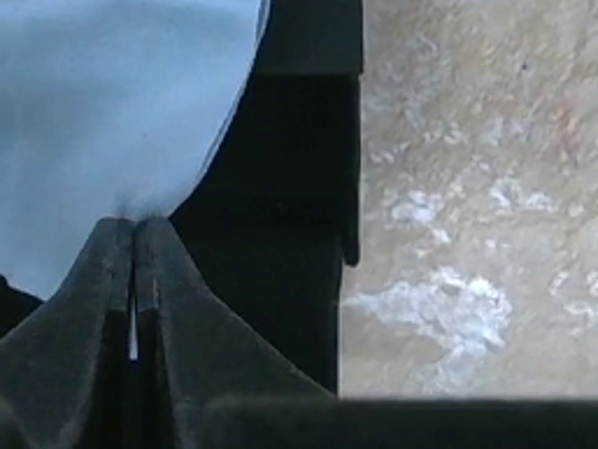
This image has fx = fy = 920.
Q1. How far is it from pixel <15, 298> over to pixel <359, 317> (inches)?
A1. ~2.8in

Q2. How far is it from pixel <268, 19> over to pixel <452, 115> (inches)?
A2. ~2.0in

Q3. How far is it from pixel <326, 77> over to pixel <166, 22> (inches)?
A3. ~1.1in

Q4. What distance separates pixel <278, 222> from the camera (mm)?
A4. Close to 173mm.

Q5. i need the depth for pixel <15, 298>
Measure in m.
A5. I'd say 0.174m.

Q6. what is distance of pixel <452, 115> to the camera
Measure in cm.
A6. Roughly 18.6cm.

